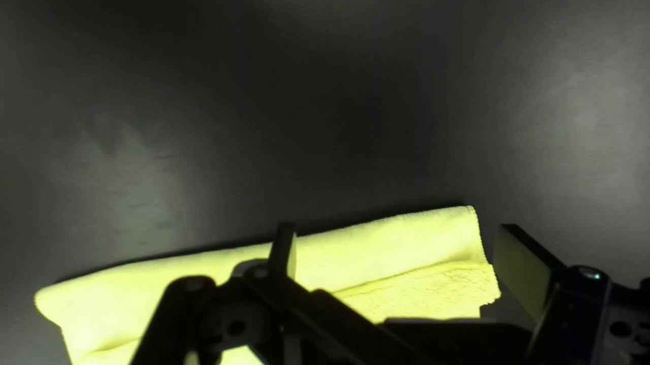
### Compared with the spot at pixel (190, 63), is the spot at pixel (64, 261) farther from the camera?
yes

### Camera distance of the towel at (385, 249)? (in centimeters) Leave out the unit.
27.3

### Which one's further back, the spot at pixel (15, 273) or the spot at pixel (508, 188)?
spot at pixel (15, 273)

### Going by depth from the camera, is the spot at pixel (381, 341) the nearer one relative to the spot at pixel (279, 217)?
yes

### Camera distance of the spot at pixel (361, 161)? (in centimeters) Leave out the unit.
27.7

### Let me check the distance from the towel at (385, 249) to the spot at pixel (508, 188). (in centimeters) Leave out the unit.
9.8

